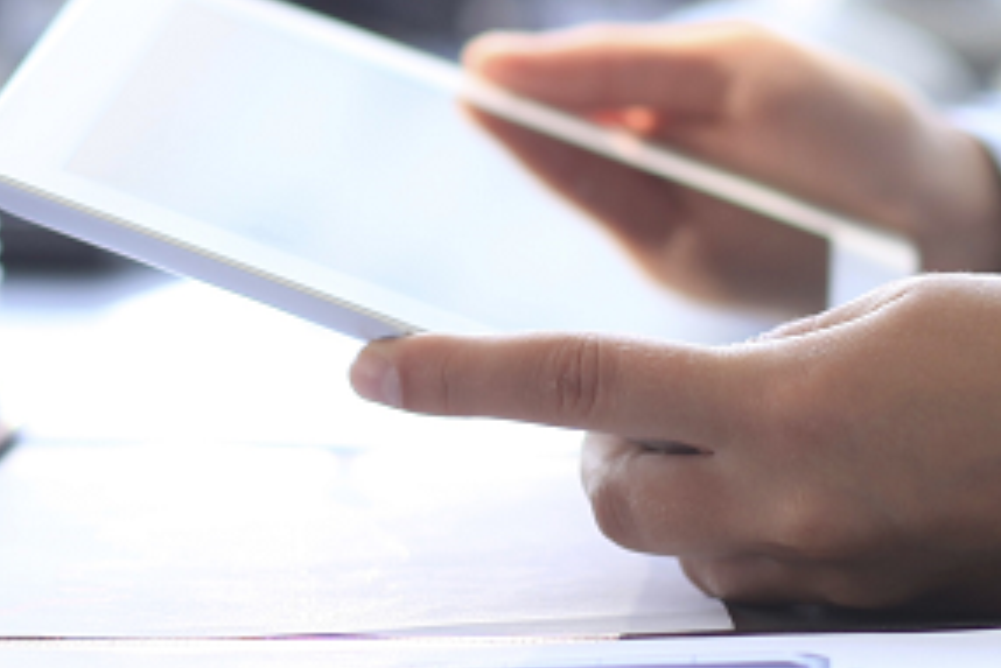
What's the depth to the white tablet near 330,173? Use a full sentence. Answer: The distance from the camera to the white tablet near 330,173 is 575 millimeters.
